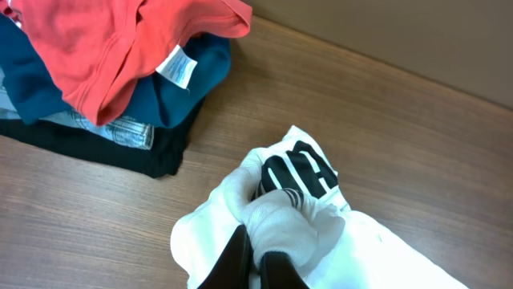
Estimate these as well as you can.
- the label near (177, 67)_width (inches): 1.2
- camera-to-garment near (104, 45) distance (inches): 10.0
